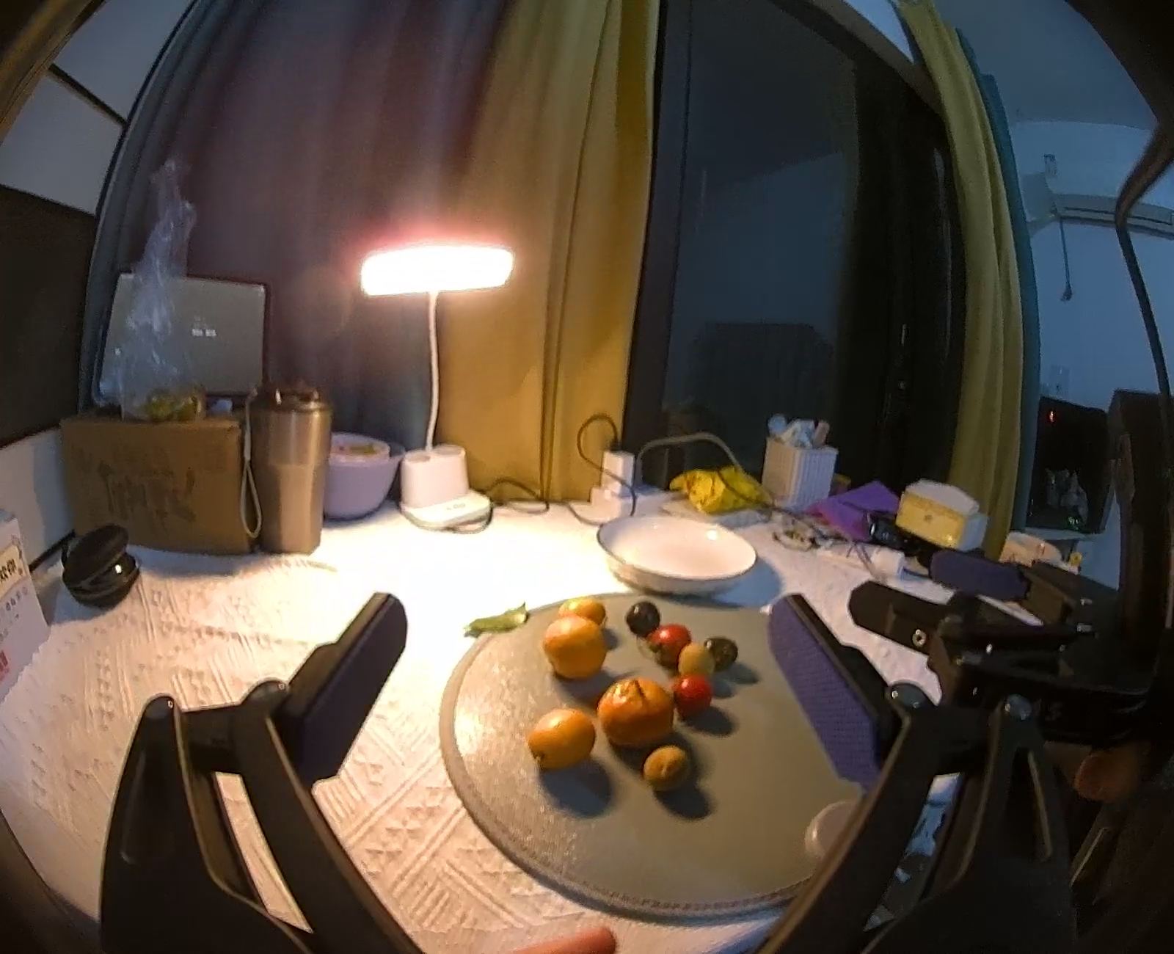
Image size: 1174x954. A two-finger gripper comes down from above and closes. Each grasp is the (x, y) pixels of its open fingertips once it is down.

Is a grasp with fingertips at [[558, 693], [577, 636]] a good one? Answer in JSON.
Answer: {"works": true}

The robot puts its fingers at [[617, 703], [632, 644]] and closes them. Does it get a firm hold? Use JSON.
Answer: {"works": false, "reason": "misses"}

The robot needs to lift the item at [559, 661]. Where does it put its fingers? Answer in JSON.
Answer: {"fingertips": [[527, 656], [619, 667]]}

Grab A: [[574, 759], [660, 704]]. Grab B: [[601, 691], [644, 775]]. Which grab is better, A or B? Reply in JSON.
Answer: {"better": "B", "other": "blocked"}

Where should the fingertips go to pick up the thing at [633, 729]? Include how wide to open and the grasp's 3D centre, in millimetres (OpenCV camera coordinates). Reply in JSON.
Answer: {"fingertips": [[575, 717], [692, 729]], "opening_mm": 70, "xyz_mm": [30, 148, 234]}

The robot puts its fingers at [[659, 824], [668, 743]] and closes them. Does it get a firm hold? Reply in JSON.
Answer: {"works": false, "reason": "blocked"}

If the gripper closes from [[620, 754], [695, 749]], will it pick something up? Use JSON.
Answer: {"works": false, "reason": "slips"}

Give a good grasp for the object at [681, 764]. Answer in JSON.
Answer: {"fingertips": [[623, 779], [703, 776]]}

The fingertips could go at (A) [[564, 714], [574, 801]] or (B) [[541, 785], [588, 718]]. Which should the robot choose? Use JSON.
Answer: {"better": "A", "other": "blocked"}

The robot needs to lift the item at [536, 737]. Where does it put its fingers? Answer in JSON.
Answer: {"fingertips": [[495, 735], [624, 778]]}

